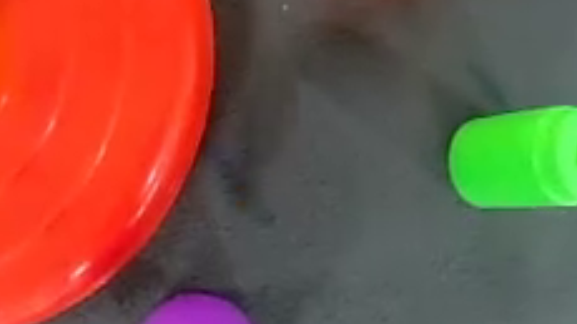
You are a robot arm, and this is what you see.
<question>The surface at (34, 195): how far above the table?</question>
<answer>0.8 in.</answer>
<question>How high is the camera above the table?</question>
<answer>5.9 in.</answer>
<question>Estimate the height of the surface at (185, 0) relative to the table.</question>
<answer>0.8 in.</answer>
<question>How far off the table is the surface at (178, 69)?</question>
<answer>0.8 in.</answer>
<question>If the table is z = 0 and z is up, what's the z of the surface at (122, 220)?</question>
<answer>0.8 in.</answer>
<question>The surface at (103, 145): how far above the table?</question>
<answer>0.8 in.</answer>
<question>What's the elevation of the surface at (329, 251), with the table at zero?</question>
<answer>0.0 in.</answer>
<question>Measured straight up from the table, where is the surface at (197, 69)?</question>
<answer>0.7 in.</answer>
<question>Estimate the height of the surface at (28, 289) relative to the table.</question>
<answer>0.8 in.</answer>
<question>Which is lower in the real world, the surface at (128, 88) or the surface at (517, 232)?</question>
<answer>The surface at (517, 232).</answer>
